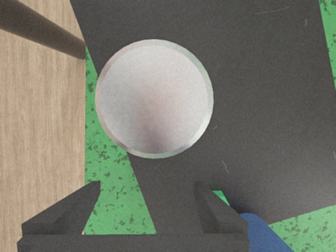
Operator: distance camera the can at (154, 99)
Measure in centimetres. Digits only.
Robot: 11.1
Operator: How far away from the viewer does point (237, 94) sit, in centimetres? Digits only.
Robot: 23.3
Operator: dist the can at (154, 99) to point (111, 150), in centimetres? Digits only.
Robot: 15.0
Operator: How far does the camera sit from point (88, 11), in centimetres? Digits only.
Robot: 21.6
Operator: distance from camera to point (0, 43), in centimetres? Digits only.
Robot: 102.5
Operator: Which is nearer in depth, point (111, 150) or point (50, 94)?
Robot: point (111, 150)
